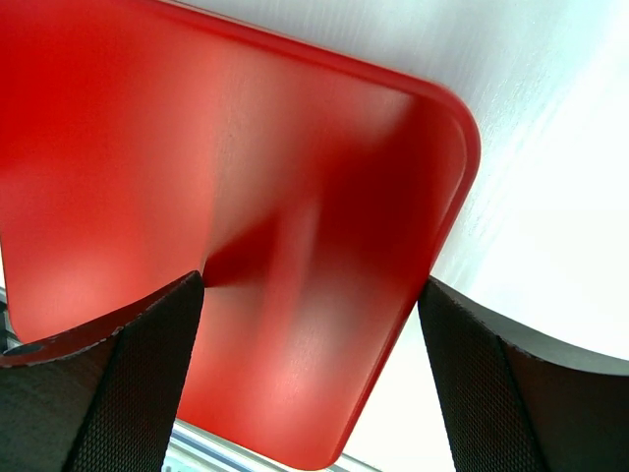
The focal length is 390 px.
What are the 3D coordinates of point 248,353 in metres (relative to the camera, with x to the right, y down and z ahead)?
(-0.029, 0.050, 0.162)

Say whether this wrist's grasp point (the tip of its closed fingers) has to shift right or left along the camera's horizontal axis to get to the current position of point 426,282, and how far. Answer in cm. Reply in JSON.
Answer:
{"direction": "right", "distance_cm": 4.2}

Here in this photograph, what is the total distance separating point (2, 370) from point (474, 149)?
0.397ft

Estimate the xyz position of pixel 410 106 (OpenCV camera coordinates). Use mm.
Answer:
(28, -38, 115)

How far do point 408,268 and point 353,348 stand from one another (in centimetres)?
4.1

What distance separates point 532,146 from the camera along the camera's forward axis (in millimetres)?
164

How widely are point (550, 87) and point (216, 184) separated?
0.453ft

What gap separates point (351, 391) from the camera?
0.16m

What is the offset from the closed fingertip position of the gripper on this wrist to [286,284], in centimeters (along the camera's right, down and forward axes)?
(-0.8, 0.1, -0.3)

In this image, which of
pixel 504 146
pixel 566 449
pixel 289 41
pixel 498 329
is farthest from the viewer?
pixel 504 146

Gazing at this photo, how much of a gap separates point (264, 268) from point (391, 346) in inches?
2.26

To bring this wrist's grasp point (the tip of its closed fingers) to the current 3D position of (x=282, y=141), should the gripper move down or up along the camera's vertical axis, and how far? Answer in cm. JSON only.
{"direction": "up", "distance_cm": 4.9}

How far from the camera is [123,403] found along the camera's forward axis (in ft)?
0.29

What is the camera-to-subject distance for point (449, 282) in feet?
0.65

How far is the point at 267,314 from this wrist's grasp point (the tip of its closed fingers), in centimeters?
2.1

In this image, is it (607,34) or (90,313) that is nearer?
(607,34)

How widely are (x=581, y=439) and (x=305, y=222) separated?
0.10 metres

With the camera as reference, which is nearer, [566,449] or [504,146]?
[566,449]

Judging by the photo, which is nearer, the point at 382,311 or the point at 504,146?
the point at 382,311

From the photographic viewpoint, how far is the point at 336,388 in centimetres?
16.0

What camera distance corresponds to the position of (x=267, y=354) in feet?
0.53

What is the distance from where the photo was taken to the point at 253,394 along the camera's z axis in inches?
6.71

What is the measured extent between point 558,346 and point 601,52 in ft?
0.41

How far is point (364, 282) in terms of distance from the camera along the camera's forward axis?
0.14 metres

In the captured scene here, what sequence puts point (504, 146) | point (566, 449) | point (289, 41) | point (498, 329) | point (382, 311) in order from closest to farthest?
point (566, 449) → point (498, 329) → point (289, 41) → point (382, 311) → point (504, 146)

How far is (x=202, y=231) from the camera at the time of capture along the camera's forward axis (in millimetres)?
147

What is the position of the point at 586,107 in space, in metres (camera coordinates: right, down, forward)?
(0.109, -0.051, 0.153)
